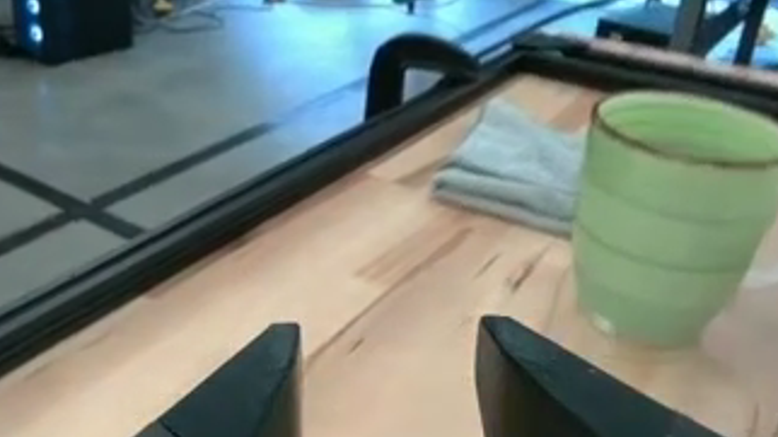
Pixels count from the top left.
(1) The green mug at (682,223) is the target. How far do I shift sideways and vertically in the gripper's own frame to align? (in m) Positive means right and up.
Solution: 0.144, -0.058
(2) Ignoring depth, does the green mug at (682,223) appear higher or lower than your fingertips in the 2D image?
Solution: higher
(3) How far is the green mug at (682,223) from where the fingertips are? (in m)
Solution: 0.262
